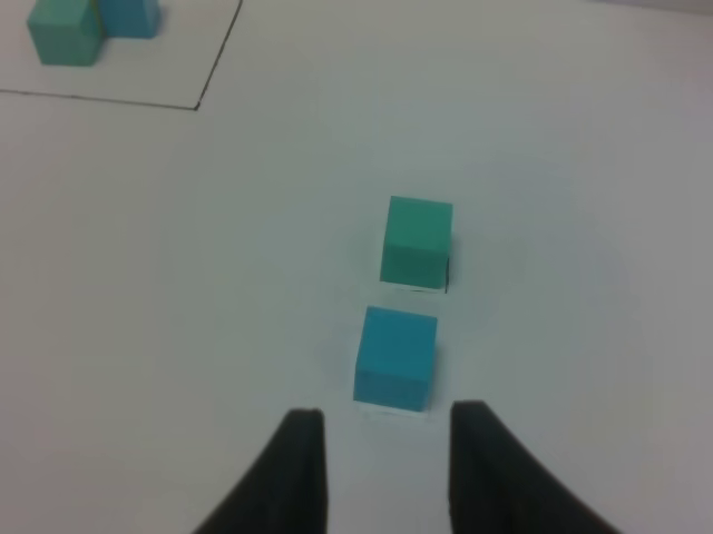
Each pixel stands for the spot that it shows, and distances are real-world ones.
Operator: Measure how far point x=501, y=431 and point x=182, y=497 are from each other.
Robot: 291 mm
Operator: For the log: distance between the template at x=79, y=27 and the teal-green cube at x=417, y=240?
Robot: 342 mm
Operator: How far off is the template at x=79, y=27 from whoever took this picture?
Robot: 550 mm
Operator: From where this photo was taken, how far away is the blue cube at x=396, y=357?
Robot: 364 mm
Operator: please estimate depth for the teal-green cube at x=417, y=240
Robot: 414 mm
